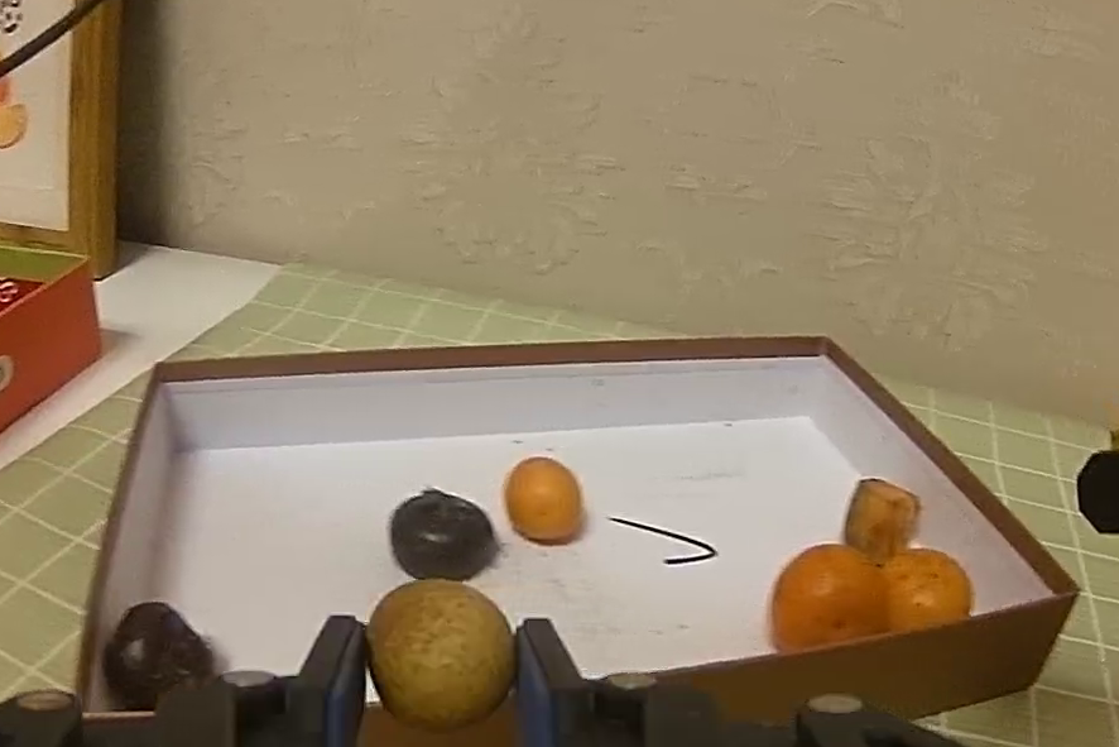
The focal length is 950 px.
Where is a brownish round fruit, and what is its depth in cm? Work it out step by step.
Location: (546, 508)
Edge pixels: (543, 456), (543, 542)
Size in the image = 542 - 456 = 86 px
Actual size ≈ 3.4 cm
Depth = focal length × actual size / size in the image = 950 × 3.4 / 86 = 37.6 cm
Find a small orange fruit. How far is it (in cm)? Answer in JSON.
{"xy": [827, 594], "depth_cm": 29.5}
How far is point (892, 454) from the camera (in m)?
0.39
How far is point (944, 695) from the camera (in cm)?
28.3
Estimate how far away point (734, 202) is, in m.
0.53
